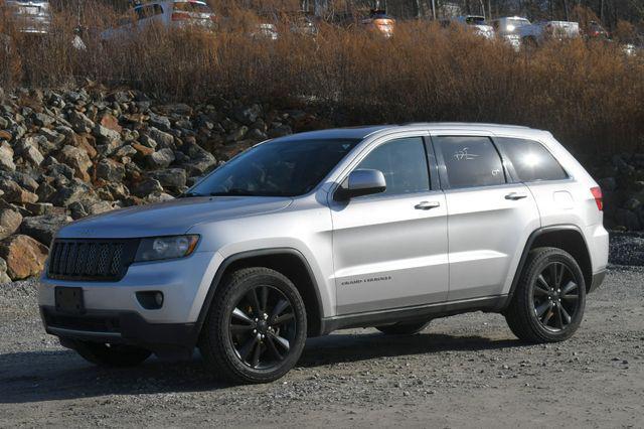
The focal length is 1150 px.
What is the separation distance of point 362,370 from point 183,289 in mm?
1683

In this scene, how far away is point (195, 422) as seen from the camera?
6.56m

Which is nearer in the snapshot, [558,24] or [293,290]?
[293,290]

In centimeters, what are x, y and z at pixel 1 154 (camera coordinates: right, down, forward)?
(-539, -101, 1933)

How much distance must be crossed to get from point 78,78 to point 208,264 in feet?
55.9

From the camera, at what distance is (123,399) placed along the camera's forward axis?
23.9 ft

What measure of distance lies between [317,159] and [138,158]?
13068 millimetres

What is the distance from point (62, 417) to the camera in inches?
268

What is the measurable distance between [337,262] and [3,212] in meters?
9.82

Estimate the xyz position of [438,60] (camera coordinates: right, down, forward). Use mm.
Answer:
(2394, -3160, 23672)

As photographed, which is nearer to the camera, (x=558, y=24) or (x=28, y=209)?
(x=28, y=209)

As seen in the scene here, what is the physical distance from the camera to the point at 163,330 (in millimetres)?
7207

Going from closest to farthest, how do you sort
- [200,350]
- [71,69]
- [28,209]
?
[200,350] < [28,209] < [71,69]

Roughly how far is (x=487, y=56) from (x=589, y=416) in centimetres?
1767

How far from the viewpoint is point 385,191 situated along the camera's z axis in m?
8.27

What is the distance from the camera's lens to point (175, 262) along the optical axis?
7219mm

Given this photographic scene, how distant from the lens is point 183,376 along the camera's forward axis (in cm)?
811

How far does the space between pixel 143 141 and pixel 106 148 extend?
928 millimetres

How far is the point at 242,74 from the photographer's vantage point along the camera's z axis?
79.6 feet

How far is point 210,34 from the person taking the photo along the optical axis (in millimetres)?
24516

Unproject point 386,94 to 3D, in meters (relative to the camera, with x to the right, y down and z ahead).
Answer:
(1.36, -2.51, 24.00)

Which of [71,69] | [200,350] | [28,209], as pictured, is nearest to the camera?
[200,350]
